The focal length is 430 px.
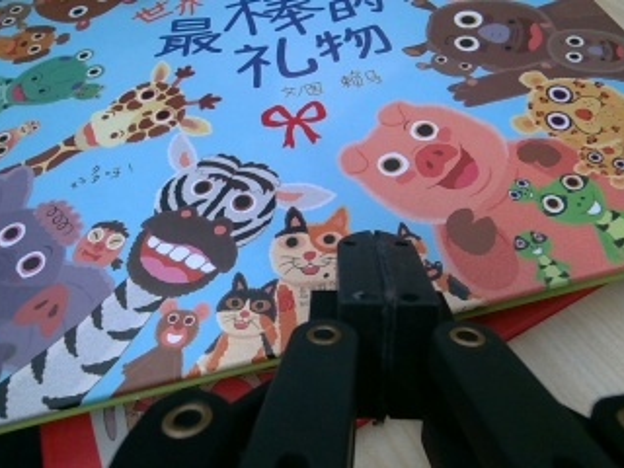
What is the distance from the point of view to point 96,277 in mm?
121

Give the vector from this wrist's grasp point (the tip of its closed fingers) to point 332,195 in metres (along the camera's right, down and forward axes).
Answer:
(-0.007, -0.018, 0.017)

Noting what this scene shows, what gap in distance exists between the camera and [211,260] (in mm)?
122

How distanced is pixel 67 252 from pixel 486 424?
0.121 metres

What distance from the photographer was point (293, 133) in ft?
0.479

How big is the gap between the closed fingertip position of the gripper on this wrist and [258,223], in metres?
0.034

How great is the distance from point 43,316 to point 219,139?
7.5 centimetres

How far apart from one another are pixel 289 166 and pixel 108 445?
96mm

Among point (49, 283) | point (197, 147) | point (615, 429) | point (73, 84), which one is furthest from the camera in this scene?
point (73, 84)

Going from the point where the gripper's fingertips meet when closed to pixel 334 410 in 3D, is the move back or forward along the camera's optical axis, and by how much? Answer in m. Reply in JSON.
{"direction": "back", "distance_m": 0.059}

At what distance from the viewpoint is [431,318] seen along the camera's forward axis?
7.0 cm

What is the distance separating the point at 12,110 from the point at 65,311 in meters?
0.095

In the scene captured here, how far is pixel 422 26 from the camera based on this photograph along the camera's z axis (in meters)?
0.170

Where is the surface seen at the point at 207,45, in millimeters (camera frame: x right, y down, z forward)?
(-43, -78, 177)

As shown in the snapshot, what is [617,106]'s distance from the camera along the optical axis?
135mm

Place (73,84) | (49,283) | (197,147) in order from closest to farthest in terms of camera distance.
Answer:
(49,283) → (197,147) → (73,84)

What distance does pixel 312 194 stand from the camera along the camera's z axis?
0.426 feet

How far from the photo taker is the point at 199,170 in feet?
0.466

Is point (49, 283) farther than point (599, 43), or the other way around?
point (599, 43)

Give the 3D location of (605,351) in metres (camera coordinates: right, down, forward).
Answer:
(0.091, 0.036, 0.127)

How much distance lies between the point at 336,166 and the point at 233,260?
0.045 meters

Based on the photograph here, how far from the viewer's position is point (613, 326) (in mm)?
130

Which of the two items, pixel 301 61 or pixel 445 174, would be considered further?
pixel 301 61

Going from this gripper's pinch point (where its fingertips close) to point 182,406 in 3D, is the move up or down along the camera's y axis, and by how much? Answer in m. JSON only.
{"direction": "down", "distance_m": 0.017}

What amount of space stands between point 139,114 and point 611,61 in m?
0.173

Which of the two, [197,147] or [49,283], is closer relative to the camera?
[49,283]

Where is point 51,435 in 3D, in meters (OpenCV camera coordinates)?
(-0.075, 0.058, 0.125)
